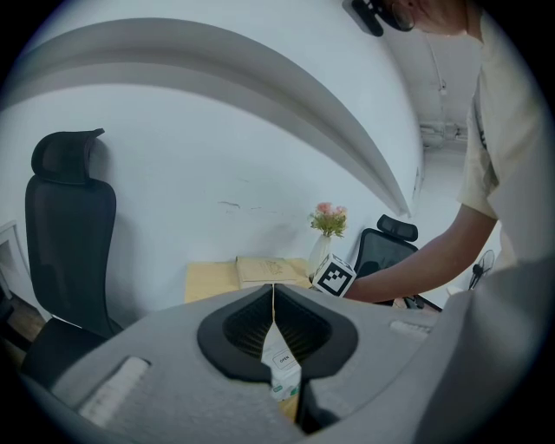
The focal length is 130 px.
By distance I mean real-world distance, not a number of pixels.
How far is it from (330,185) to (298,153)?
28.4cm

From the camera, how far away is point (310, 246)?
2.565 ft

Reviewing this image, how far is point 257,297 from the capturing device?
0.080 m

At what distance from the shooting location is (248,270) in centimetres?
46.0

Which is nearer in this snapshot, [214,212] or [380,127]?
[214,212]

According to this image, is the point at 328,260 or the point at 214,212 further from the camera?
the point at 214,212

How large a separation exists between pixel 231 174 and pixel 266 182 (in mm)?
145

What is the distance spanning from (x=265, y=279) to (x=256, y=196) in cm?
31.9

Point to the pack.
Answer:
(282,368)

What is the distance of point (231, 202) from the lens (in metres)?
0.475

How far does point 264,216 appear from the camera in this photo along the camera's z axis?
561 mm

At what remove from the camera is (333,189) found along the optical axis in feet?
2.388

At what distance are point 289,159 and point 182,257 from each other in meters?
0.594

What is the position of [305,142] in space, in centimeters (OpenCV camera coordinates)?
(13.3, -35.9, 54.4)

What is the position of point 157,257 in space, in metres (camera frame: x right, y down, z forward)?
(-0.456, 0.144, 0.387)

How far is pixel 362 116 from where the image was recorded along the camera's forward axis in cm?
45.5

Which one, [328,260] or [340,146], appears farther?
[340,146]

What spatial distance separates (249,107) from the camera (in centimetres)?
38.6
